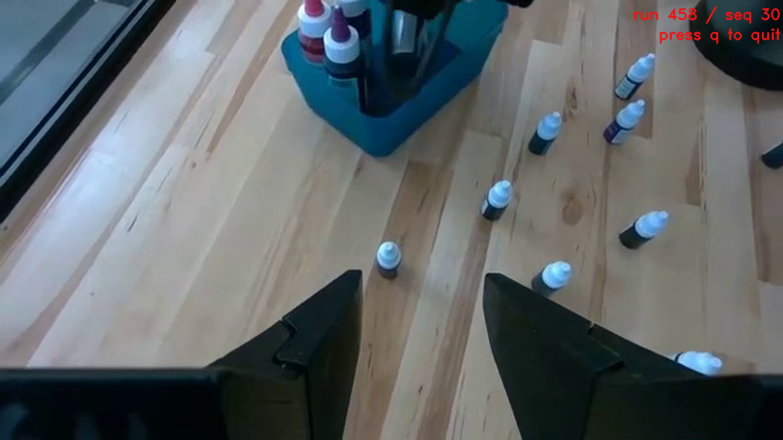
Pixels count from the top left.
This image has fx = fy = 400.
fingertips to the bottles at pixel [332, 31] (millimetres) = left by 57, up by 90, forward by 228
